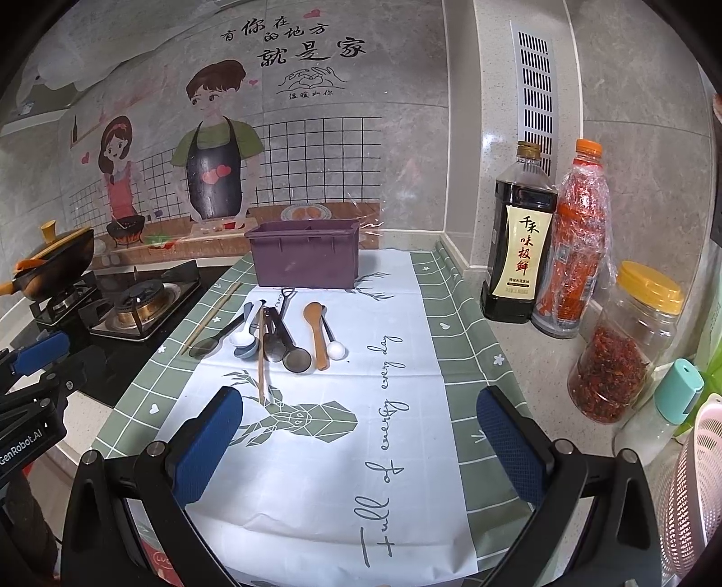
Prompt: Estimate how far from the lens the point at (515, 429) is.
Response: Around 2.9 inches.

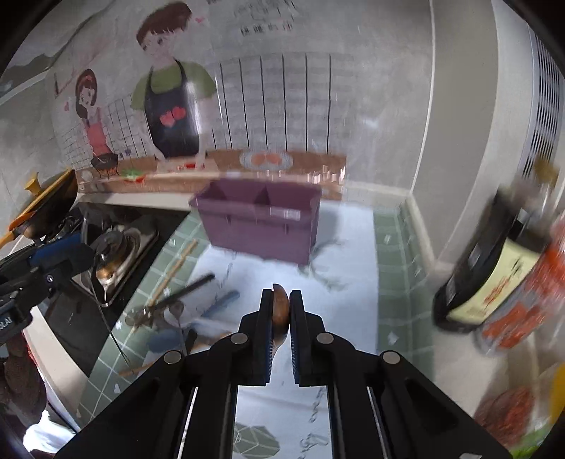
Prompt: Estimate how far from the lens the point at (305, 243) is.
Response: Around 12.2 inches.

